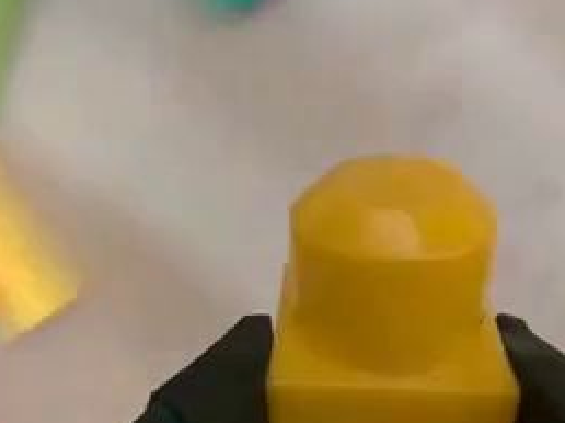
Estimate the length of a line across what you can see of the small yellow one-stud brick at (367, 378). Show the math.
True size: about 2.9 cm
Edges: (268, 378), (513, 378)
Size in pixels = 513 - 268 = 245 px
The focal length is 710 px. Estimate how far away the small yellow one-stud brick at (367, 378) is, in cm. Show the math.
Depth = focal length * true size / size in pixels = 710 * 2.9 / 245 = 8.4 cm
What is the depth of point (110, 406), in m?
0.293
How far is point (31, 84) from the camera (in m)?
0.252
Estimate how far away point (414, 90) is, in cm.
25.8
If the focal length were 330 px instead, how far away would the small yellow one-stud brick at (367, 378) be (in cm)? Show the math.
Depth = focal length * true size / size in pixels = 330 * 2.9 / 245 = 3.9 cm
